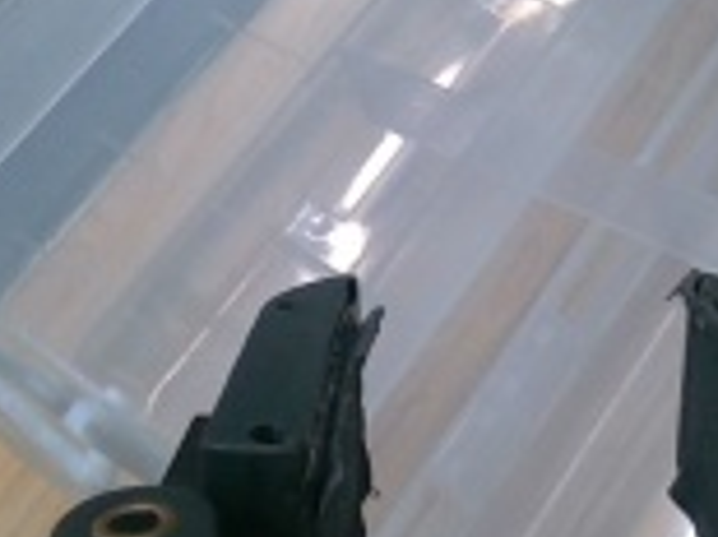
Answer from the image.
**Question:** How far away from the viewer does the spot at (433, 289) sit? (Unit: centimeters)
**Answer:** It's 36.8 centimeters away.

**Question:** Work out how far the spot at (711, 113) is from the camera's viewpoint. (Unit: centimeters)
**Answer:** 37.3 centimeters from the camera.

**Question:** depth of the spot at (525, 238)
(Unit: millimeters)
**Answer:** The spot at (525, 238) sits about 371 millimeters away.

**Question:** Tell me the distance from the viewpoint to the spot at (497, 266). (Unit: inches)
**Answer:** 14.5 inches or so.

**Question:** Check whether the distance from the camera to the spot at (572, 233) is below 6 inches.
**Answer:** No

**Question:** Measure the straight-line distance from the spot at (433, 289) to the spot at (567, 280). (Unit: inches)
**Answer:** 1.9 inches

